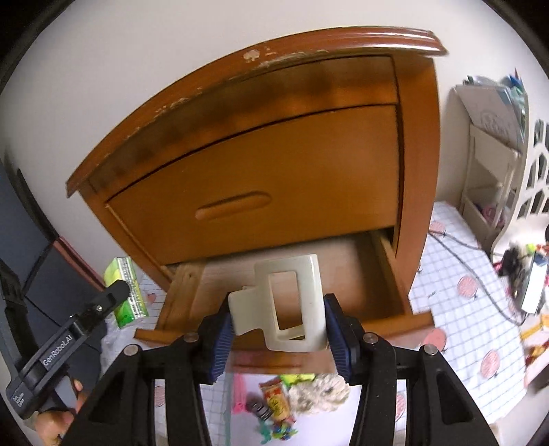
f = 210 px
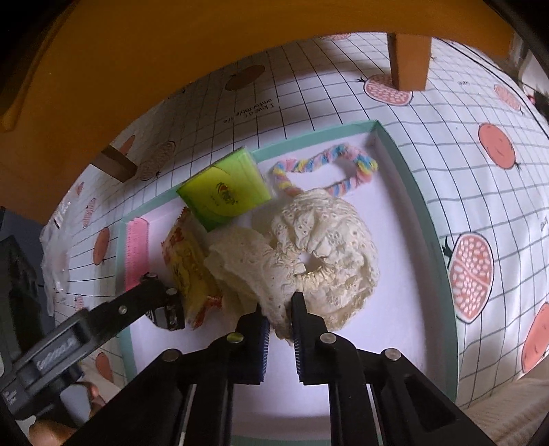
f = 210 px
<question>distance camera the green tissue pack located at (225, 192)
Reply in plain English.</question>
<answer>Approximately 15.1 centimeters.</answer>
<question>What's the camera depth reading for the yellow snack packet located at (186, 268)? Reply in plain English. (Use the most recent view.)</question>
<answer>Around 15.1 centimeters.</answer>
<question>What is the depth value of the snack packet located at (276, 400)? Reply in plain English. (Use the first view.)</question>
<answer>It's roughly 32.4 centimeters from the lens.</answer>
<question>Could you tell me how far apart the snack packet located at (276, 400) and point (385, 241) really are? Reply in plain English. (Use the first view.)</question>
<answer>Around 34.7 centimeters.</answer>
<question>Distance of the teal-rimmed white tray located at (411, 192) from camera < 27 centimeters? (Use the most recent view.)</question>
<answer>Yes.</answer>
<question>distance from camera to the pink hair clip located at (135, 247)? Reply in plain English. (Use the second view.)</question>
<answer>Looks like 19.4 centimeters.</answer>
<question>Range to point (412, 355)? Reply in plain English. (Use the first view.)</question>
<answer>It's roughly 6.5 centimeters from the lens.</answer>
